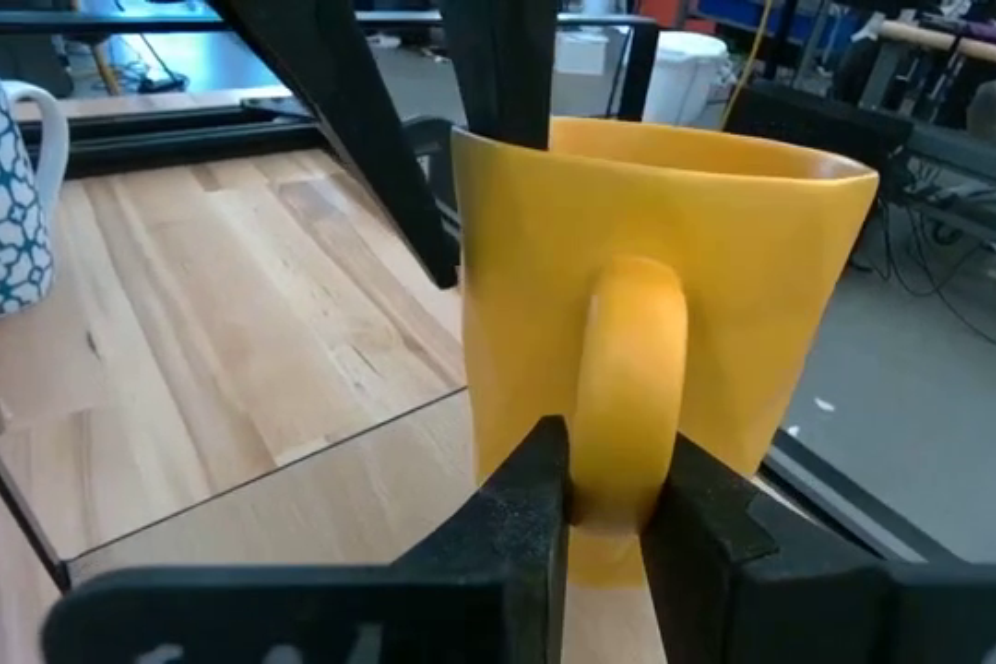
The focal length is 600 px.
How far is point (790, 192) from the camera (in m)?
0.092
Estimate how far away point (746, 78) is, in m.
2.168
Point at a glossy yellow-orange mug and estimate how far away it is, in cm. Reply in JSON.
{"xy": [657, 237], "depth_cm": 9.4}
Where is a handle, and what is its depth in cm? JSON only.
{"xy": [624, 421], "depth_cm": 8.1}
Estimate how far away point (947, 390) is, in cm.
180.9
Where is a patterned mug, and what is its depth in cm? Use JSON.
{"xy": [10, 194], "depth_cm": 28.2}
